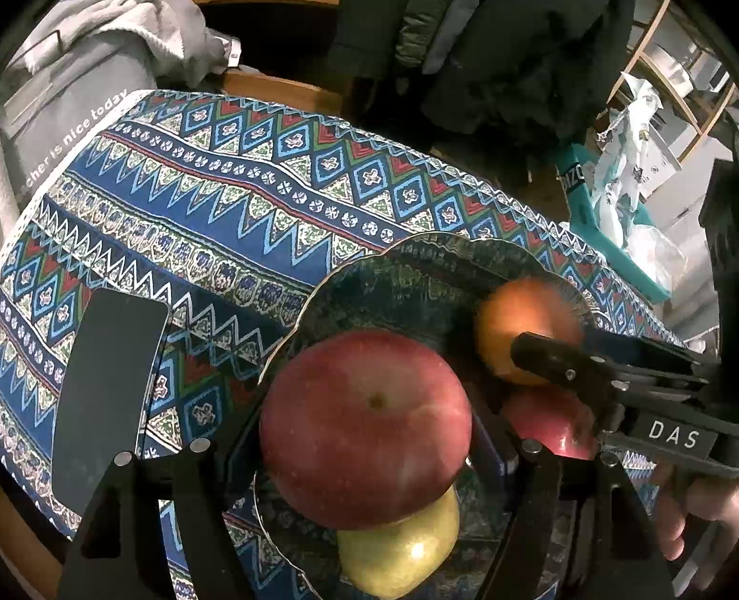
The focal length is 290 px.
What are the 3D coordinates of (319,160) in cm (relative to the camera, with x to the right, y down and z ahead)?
(-3.9, -11.3, 21.4)

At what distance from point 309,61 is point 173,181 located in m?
0.569

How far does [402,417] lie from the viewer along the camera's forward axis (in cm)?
7.4

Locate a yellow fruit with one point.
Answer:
(400, 555)

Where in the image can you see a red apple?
(366,426)

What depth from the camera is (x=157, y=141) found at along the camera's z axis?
17.8cm

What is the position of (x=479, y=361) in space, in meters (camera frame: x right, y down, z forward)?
(0.076, 0.042, 0.188)

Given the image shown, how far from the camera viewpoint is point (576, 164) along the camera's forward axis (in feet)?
1.262

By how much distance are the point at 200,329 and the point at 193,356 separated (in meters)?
0.018

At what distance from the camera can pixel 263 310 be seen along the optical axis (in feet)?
0.589

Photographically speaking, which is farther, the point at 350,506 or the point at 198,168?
the point at 198,168

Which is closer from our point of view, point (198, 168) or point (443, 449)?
point (443, 449)

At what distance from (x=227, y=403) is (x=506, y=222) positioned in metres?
0.261

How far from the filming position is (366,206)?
0.708 ft

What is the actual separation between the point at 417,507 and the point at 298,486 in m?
0.034

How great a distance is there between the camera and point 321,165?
21.4 centimetres

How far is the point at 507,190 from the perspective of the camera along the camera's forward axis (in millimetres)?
599

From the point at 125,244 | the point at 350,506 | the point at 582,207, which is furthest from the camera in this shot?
the point at 582,207

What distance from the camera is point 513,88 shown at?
1.179ft
